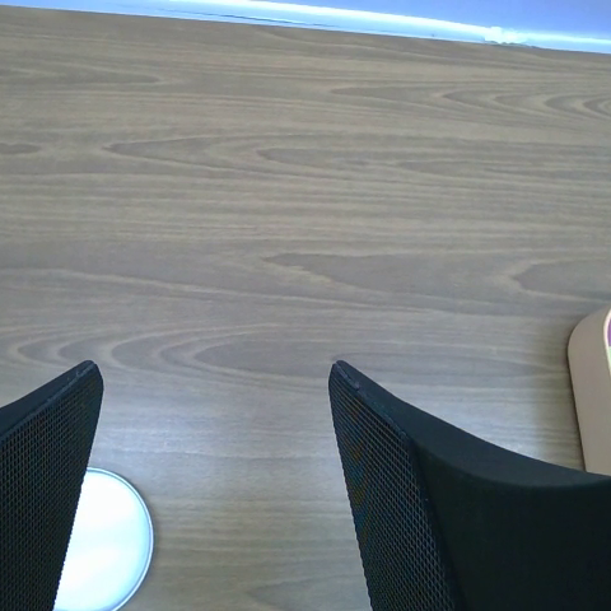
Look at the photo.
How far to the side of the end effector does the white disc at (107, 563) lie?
Left 6.9 cm

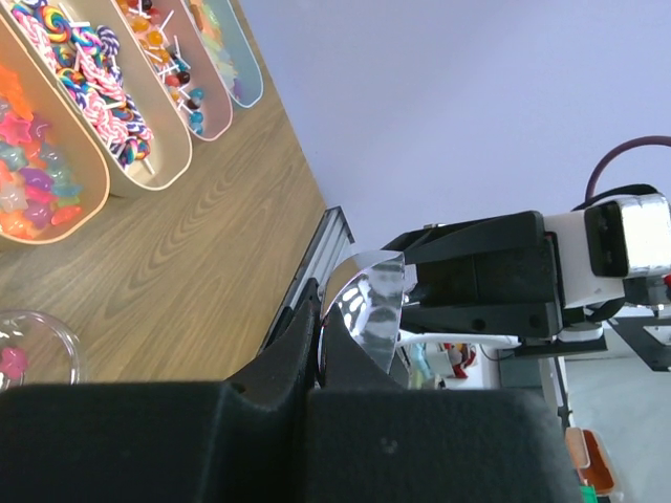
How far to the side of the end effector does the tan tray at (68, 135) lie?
Left 19.6 cm

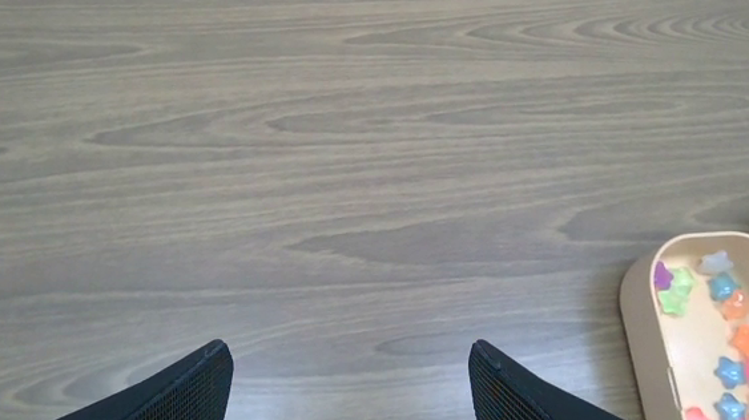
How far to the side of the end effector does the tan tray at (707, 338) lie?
Right 23.6 cm

